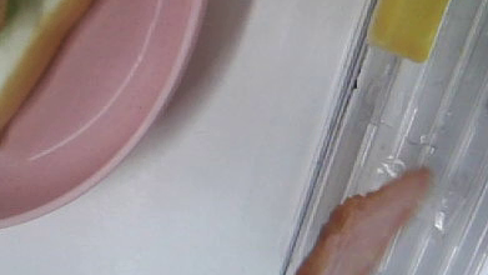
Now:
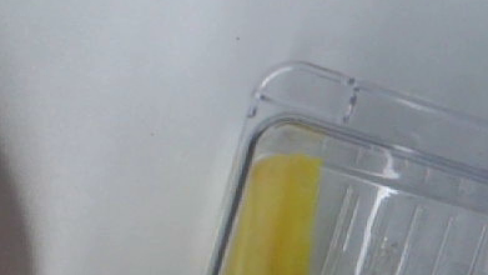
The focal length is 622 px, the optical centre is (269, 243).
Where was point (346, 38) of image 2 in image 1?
out of view
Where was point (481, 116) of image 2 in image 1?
out of view
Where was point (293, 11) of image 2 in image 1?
out of view
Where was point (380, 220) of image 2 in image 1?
out of view
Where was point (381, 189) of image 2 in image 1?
out of view
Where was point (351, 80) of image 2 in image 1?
out of view
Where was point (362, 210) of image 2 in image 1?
out of view
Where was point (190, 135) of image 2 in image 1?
out of view
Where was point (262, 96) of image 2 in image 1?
out of view
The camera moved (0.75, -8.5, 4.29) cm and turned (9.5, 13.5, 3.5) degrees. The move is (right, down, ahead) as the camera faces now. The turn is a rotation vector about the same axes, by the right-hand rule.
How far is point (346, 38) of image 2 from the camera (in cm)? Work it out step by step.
Same point in image 1: out of view, so can't triangulate
Depth by eye ≈ 17.7 cm
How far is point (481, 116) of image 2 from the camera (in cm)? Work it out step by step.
Same point in image 1: out of view, so can't triangulate
Depth by eye ≈ 18.6 cm
